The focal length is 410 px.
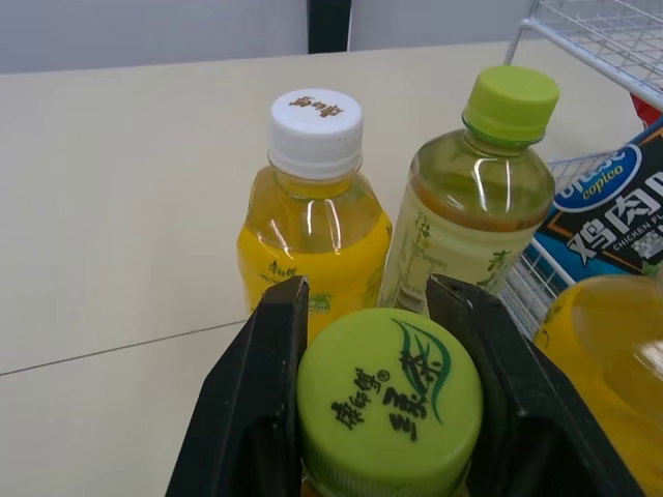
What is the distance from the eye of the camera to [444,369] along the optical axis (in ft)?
0.223

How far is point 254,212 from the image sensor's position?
144mm

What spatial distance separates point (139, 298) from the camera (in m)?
0.260

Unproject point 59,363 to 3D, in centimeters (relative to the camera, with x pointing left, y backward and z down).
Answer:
(15.4, -22.7, 6.5)

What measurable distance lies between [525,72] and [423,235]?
72 mm

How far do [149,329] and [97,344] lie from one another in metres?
0.029

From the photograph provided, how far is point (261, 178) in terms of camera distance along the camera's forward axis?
0.489 ft

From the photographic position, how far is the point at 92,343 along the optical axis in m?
0.237

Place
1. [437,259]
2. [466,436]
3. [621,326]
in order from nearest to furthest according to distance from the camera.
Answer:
1. [466,436]
2. [621,326]
3. [437,259]

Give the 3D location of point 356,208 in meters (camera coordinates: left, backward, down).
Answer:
(-0.008, -0.139, -0.014)

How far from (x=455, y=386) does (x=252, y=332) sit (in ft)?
0.117

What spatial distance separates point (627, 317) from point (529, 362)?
6.6cm

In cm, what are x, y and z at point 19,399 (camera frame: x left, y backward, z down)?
(16.6, -21.2, 7.9)

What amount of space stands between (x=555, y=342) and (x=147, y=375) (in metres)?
0.204

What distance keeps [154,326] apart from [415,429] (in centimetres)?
22.3

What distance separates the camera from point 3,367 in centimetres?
22.4

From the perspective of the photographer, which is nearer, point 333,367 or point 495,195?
point 333,367

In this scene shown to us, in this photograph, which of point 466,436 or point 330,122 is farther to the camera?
point 330,122

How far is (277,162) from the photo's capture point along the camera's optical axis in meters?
0.128

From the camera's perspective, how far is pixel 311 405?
0.210 ft

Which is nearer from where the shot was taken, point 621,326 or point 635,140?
point 621,326

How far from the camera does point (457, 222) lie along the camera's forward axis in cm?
16.0

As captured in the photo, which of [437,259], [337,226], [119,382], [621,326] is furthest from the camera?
[119,382]
